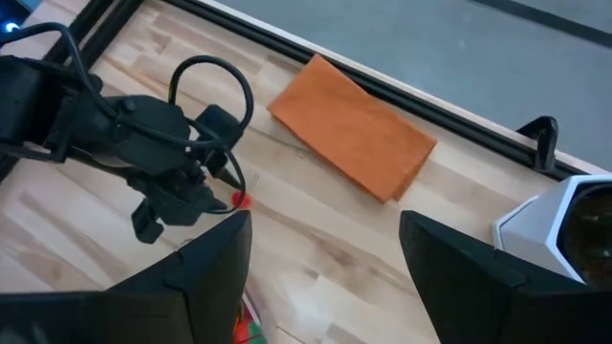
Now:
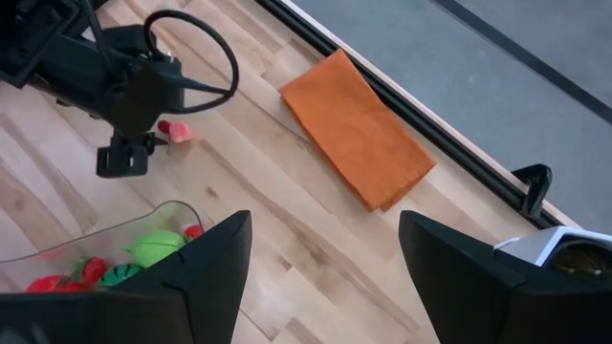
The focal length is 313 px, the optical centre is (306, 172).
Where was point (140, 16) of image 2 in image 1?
[124, 72]
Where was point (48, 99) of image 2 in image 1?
[60, 170]
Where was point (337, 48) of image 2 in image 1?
[313, 53]
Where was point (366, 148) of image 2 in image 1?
[364, 143]
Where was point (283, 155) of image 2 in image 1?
[286, 169]
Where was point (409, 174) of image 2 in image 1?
[412, 158]
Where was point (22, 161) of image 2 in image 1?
[50, 232]
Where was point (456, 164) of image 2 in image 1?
[458, 137]
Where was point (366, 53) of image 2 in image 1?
[351, 46]
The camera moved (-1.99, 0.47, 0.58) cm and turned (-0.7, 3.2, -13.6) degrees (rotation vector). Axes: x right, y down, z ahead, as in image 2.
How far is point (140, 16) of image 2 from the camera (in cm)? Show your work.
Match in image 1: (124, 72)
Lens distortion: small
Without the rotation = (124, 72) rotated by (0.7, -3.2, 13.6) degrees = (130, 21)
Parallax in x = 130 − 140 = -10 px
Pixels from centre = 130 − 306 = -176 px
Depth = (focal length × move right − pixels from centre × move ahead) ÷ parallax = (313 × (-1.99) − (-176) × 0.58) ÷ (-10) = (-622.87 − (-102.08)) ÷ (-10) = -520.79 ÷ (-10) = 52.1 cm
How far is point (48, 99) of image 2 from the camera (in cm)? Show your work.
Match in image 1: (60, 170)
Lens distortion: small
Without the rotation = (60, 170) rotated by (0.7, -3.2, 13.6) degrees = (39, 103)
Parallax in x = 39 − 48 = -9 px, too small to triangulate
Estimated depth ≈ 47.5 cm
